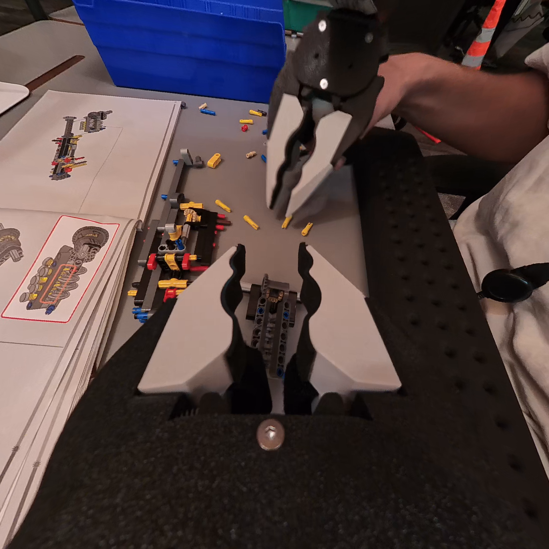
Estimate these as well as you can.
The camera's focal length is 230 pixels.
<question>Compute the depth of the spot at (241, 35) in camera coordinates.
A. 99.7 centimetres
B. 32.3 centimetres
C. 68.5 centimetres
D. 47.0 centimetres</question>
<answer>B</answer>
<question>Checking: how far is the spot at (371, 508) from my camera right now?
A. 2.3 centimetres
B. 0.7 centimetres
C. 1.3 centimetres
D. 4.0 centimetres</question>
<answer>D</answer>
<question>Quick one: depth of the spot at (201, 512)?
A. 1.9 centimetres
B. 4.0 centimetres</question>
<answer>B</answer>
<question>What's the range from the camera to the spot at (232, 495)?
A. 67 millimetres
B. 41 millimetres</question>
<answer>B</answer>
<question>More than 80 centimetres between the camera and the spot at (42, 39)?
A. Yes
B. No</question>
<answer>B</answer>
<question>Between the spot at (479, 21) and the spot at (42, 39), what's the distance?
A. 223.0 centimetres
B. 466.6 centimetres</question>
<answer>B</answer>
